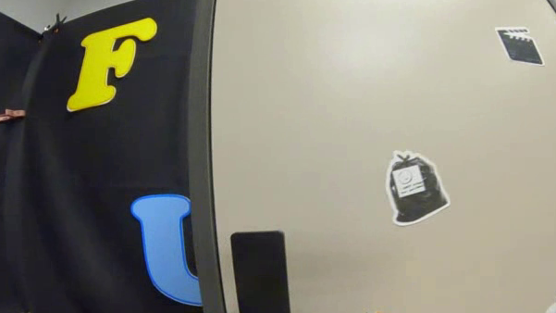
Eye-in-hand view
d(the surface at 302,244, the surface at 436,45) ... 18.4 cm
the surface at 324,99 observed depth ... 18.8 cm
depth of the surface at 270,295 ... 16.3 cm
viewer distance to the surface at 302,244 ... 17.3 cm
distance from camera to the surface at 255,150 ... 18.7 cm
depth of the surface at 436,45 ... 18.6 cm
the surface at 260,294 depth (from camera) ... 16.4 cm
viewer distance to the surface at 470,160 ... 16.9 cm
